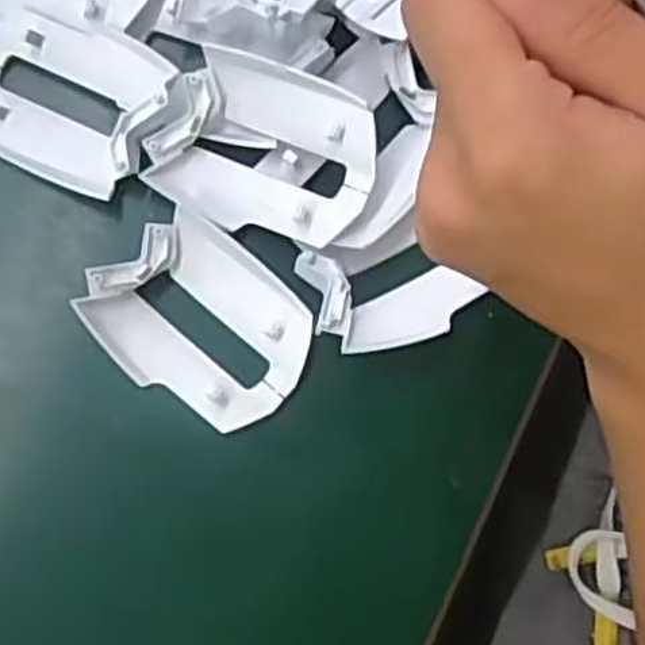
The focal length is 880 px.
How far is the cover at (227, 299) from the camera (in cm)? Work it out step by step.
Endpoints: (93, 267), (263, 419)
True size ≈ 8.4 cm
Size in the image = sqrt((263 - 93)^2 + (419 - 267)^2) = 228 px
Depth = focal length * true size / size in the image = 880 * 8.4 / 228 = 32.4 cm
